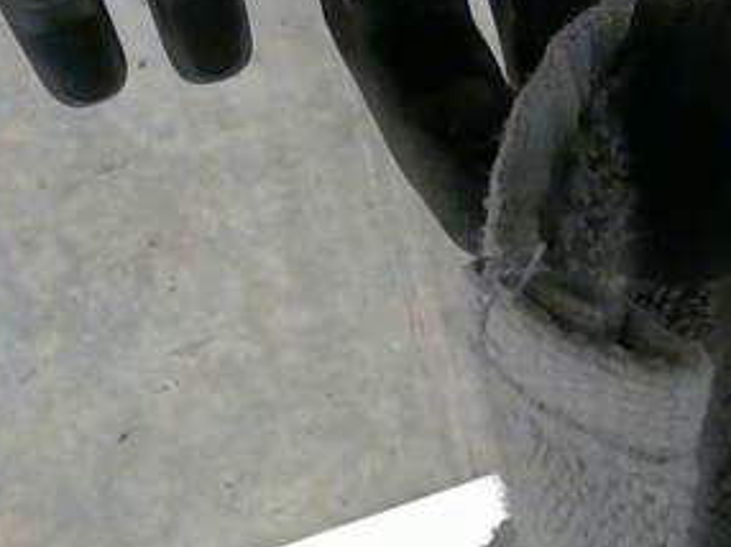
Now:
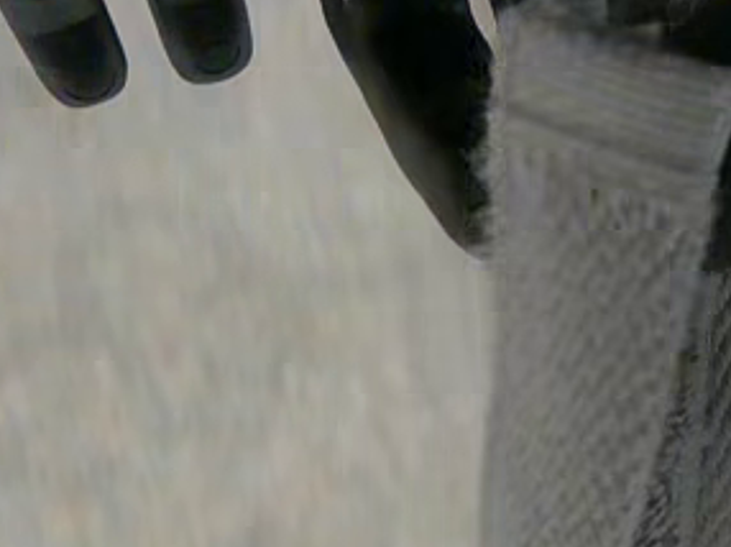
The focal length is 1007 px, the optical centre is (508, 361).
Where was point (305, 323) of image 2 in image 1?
[173, 214]
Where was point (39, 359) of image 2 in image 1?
out of view
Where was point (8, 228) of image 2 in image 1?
out of view
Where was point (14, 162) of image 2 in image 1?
out of view
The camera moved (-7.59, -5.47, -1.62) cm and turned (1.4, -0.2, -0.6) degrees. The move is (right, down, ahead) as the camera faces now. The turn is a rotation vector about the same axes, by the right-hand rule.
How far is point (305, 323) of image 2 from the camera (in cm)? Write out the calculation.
Match in image 1: (173, 214)
Lens distortion: small
Without the rotation = (173, 214) rotated by (-1.4, 0.2, 0.6) degrees = (179, 236)
Shift in x = 179 − 305 = -126 px
Pixels from centre = 179 − 508 = -329 px
Depth = (focal length × move right − pixels from centre × move ahead) / shift = (1007 × (-7.59) − (-329) × (-1.62)) / (-126) = (-7643.13 − 532.98) / (-126) = -8176.11 / (-126) = 64.9 cm
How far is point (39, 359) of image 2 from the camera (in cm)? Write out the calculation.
Match in image 1: out of view, so can't triangulate
Depth ≈ 58.6 cm
